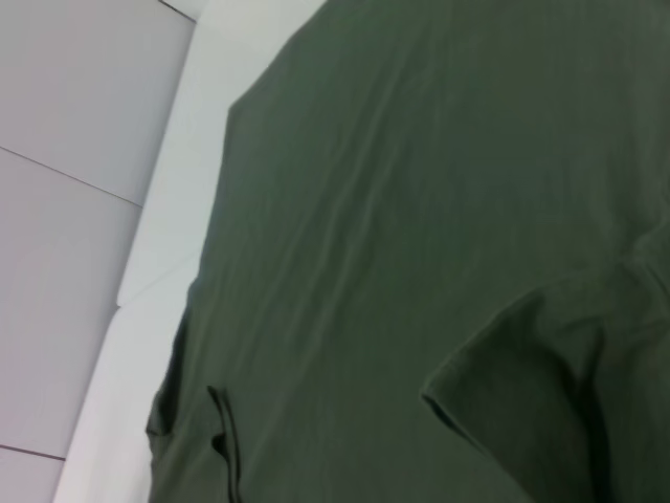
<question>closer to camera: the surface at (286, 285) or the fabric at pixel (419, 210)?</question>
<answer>The closer one is the fabric at pixel (419, 210).</answer>
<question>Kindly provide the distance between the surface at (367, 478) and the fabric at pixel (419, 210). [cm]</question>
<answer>15.2 centimetres</answer>
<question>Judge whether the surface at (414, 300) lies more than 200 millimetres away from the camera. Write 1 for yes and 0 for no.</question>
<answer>1</answer>
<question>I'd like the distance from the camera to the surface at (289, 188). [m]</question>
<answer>The depth is 0.545 metres.</answer>
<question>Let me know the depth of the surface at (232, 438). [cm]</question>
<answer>Depth: 45.1 centimetres.</answer>
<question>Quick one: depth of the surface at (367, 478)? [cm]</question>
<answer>That's 32.1 centimetres.</answer>
